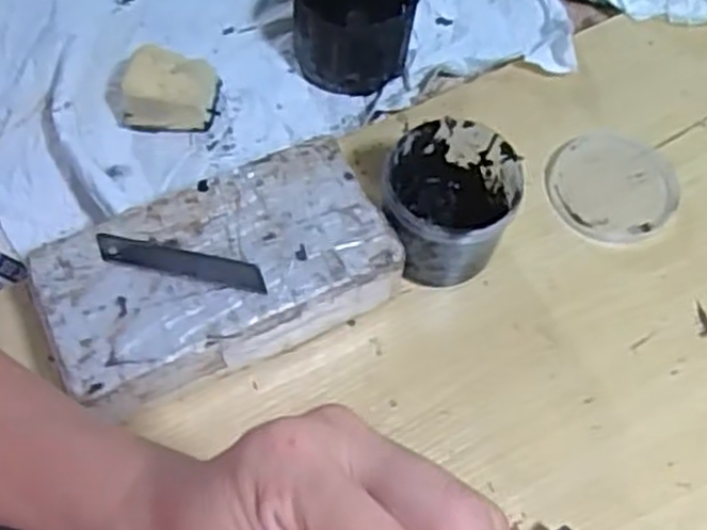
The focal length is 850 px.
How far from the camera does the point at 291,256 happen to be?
0.48m

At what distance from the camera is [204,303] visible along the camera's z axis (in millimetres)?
469

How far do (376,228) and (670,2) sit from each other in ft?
1.08

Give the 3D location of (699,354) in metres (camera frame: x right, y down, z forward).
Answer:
(0.215, 0.056, 0.546)

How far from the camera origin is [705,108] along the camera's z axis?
63.6 cm

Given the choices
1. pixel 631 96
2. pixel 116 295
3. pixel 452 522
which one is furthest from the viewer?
pixel 631 96

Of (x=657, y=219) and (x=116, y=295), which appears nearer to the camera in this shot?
(x=116, y=295)

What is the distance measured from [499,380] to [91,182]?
29.3 cm

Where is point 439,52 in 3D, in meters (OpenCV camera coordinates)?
(0.064, -0.160, 0.652)

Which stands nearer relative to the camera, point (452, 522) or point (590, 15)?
point (452, 522)

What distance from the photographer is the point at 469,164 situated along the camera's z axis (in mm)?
559

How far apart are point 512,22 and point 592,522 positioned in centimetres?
38.9

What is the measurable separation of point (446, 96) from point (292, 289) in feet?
0.74

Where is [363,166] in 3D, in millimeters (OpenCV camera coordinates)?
(6, -68, 596)

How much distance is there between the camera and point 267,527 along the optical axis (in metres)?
0.23

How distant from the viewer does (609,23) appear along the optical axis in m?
0.67

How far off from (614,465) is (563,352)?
0.244ft

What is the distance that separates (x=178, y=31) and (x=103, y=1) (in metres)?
0.06

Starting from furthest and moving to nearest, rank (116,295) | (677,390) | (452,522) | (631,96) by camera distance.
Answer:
(631,96) → (677,390) → (116,295) → (452,522)

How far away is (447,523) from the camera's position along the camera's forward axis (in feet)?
0.74

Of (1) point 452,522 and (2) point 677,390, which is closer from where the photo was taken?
(1) point 452,522

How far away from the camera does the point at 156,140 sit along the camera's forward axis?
0.61 metres

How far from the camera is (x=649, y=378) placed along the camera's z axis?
53.6cm
